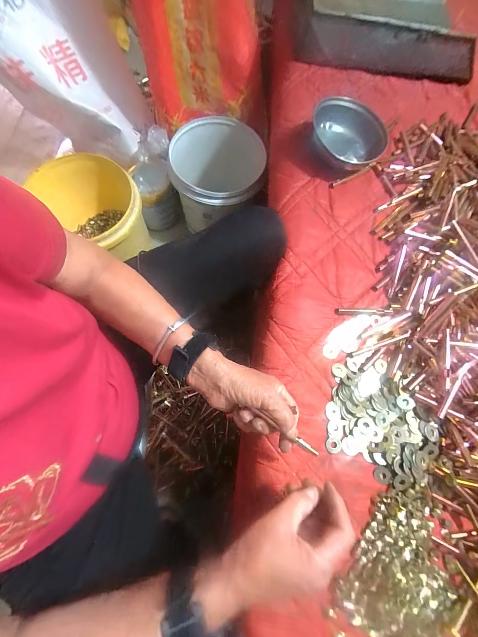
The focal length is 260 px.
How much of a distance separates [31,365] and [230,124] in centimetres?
82.3

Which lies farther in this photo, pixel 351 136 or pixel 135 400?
pixel 351 136

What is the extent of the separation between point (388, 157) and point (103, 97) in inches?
31.41

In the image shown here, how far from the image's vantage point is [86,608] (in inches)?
9.33

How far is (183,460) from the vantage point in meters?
0.657

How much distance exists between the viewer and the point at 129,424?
353mm

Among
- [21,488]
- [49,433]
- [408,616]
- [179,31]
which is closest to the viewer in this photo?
[21,488]

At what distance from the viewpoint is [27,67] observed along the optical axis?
65.0 cm

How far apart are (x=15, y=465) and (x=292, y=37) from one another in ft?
3.486

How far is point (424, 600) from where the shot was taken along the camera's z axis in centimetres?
31.3

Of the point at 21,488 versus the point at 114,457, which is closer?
the point at 21,488

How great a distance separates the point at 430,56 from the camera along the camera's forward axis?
0.530m

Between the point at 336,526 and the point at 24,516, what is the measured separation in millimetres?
266

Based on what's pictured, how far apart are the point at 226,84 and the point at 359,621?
104.7 cm

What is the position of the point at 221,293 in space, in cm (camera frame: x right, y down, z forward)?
(-2.9, -4.2, 44.5)

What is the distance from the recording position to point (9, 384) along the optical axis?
190 mm

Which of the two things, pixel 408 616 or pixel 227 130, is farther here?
pixel 227 130

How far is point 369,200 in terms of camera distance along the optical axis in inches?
19.16

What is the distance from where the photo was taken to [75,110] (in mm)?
724

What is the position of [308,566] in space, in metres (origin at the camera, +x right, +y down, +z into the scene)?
(0.061, 0.217, 0.231)

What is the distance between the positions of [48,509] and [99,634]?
11.1cm

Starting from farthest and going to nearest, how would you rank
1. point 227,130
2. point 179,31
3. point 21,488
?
1. point 227,130
2. point 179,31
3. point 21,488

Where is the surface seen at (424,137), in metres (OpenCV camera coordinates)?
(0.371, -0.363, 0.528)
